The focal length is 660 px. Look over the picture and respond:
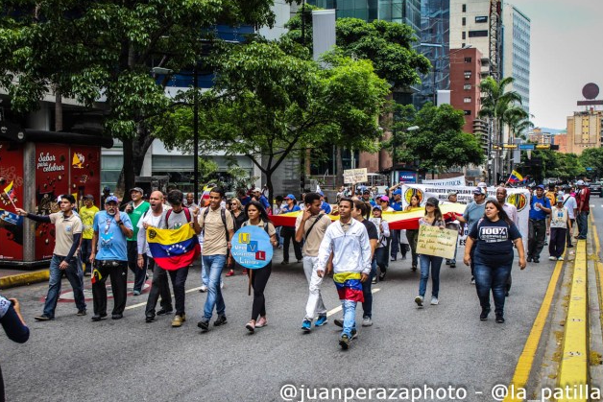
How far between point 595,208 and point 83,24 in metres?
41.1

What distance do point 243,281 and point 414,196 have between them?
4.95 m

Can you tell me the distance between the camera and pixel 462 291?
11.9m

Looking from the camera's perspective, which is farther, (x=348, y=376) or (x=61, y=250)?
(x=61, y=250)

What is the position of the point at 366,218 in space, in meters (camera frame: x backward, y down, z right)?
(-9.80, 0.26, 0.96)

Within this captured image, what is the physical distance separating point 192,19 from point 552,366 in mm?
12572

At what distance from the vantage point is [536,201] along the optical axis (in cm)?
1669

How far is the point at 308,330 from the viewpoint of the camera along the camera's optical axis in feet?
27.7

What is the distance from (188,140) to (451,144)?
32785 millimetres

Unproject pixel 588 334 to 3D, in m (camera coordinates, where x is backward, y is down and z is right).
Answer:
(-8.25, 1.67, 3.59)

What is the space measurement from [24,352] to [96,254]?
2.10 m

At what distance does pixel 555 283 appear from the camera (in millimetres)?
12909

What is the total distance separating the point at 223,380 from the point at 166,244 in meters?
3.04

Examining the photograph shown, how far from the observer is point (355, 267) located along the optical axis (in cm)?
786

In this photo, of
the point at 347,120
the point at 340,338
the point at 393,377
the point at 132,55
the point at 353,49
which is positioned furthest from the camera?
the point at 353,49

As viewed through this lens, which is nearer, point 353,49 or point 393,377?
point 393,377

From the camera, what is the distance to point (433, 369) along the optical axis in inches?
267

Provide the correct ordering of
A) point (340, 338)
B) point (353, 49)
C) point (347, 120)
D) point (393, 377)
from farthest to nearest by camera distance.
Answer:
point (353, 49) → point (347, 120) → point (340, 338) → point (393, 377)

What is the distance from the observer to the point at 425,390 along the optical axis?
6.14 m

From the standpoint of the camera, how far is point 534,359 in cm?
720

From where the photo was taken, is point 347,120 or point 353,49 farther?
point 353,49

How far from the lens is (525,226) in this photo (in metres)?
16.2

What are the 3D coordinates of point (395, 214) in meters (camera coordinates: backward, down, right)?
(-15.07, 0.31, 2.14)
